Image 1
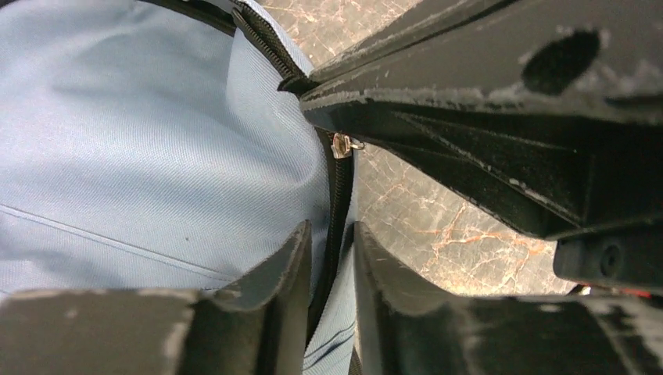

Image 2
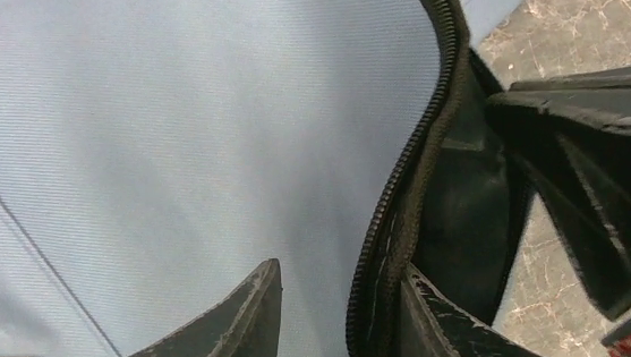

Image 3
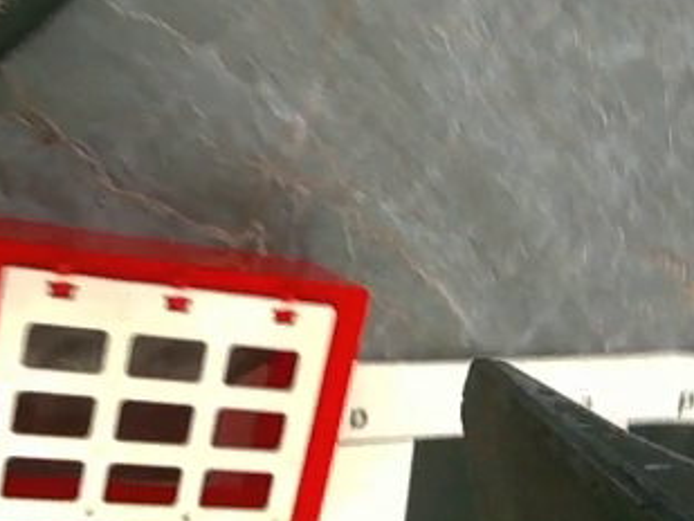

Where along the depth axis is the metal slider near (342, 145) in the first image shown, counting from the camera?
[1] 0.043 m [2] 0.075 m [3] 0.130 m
3

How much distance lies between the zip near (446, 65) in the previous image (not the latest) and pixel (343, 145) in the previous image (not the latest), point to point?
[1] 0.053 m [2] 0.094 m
1

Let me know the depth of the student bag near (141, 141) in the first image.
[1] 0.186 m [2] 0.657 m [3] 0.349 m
1

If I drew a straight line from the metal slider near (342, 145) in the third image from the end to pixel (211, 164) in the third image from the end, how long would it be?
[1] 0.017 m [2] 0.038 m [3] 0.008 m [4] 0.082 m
4

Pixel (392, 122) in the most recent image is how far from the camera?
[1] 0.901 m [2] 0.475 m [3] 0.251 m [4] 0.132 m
3

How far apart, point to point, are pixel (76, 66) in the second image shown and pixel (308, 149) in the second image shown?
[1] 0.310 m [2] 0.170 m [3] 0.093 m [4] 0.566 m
3

